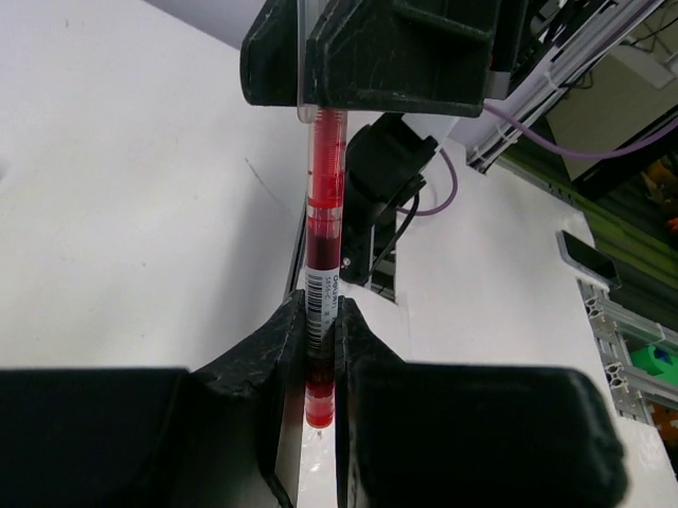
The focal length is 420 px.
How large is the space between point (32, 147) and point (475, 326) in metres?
0.532

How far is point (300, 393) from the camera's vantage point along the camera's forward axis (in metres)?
0.123

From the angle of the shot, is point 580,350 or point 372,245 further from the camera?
point 580,350

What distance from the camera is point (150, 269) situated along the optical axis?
38.1 centimetres

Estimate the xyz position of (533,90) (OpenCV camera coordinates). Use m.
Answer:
(0.311, -0.268, 0.659)

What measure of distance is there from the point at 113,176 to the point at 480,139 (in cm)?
60.9

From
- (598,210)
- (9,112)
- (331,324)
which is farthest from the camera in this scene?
(598,210)

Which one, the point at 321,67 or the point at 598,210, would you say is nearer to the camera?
the point at 321,67

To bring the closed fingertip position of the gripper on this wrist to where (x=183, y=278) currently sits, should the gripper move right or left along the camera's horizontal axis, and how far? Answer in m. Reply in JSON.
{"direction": "left", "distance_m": 0.140}

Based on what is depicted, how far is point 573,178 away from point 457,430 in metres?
3.566

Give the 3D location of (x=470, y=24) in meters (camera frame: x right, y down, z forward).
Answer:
(0.041, -0.072, 0.128)

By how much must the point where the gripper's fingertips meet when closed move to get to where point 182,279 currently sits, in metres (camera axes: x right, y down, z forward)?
(-0.141, 0.004, 0.241)

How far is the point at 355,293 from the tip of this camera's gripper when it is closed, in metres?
0.329

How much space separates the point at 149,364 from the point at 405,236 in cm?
36.1

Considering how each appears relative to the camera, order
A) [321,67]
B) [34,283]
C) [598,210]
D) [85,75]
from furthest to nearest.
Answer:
[598,210], [85,75], [34,283], [321,67]

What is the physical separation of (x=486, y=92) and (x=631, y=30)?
61.8 cm

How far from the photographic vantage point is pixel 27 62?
0.436 m

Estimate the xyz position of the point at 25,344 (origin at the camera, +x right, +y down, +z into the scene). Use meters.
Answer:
(-0.232, 0.064, 0.305)

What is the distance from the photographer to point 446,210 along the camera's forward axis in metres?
0.659

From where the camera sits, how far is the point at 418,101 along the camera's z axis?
0.125 metres

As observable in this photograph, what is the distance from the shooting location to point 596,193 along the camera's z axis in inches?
121.80

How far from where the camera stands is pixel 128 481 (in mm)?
33

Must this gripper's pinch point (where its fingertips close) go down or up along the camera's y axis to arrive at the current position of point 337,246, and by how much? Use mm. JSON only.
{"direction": "up", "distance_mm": 20}

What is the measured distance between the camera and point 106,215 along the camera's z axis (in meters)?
0.389

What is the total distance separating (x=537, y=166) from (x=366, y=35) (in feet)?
10.396

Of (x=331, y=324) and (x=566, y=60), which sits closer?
(x=331, y=324)

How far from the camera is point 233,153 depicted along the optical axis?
507mm
